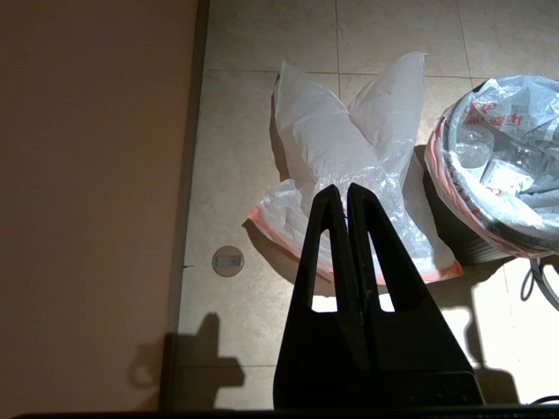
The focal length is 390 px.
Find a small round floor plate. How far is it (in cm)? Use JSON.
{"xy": [228, 262], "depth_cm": 76.3}
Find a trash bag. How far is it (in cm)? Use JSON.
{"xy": [528, 159], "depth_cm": 66.2}
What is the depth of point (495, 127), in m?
0.603
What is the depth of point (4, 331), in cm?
27.9
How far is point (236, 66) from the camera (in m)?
0.941
